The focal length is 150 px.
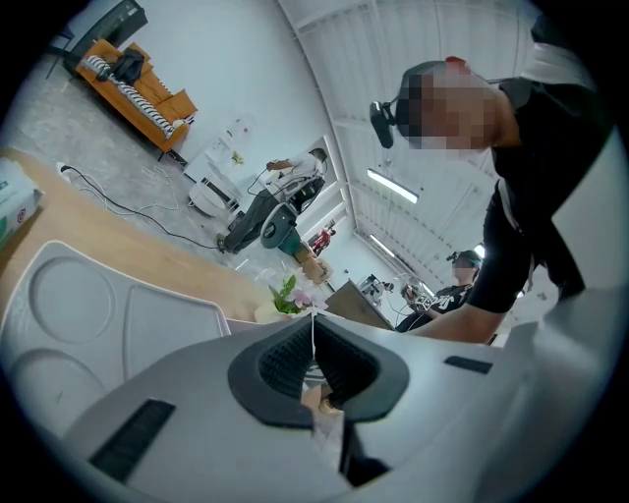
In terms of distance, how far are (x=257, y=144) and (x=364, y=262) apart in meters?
4.604

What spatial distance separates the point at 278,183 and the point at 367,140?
96.56 inches

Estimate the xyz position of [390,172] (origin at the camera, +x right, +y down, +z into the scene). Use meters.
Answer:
(1.547, -1.490, 2.593)

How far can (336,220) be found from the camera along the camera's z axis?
17.228ft

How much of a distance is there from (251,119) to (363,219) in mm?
4454

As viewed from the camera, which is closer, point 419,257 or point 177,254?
point 177,254

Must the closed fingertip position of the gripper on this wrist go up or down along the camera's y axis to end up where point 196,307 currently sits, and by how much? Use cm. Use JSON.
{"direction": "down", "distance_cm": 3.9}

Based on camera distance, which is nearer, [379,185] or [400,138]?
[400,138]

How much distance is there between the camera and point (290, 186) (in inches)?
53.55

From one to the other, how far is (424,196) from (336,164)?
7.821ft

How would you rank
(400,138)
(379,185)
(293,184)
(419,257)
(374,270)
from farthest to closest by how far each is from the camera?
(374,270)
(419,257)
(379,185)
(400,138)
(293,184)

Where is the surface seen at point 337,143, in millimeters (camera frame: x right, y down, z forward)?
(604, -2546, 3219)

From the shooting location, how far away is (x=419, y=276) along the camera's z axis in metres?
4.491

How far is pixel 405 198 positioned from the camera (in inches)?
116.74

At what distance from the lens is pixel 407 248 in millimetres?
4423

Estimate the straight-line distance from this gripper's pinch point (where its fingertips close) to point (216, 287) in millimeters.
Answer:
376

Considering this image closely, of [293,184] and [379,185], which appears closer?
[293,184]

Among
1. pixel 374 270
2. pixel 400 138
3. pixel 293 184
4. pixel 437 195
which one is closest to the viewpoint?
pixel 293 184

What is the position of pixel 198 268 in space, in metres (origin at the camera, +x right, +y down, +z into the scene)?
(-0.312, 0.060, 0.343)

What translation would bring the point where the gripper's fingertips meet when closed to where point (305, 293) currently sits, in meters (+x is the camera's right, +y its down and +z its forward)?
(-0.031, 0.078, 0.300)

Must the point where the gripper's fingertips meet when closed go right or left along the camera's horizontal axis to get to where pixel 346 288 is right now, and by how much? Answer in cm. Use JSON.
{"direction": "right", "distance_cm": 19.3}

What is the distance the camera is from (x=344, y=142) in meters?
3.094

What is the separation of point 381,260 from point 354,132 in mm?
3995

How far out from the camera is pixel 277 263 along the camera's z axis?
270.1 centimetres

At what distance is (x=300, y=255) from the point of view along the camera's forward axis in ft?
14.382

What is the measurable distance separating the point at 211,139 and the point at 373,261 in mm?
5380

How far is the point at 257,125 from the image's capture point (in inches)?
80.25
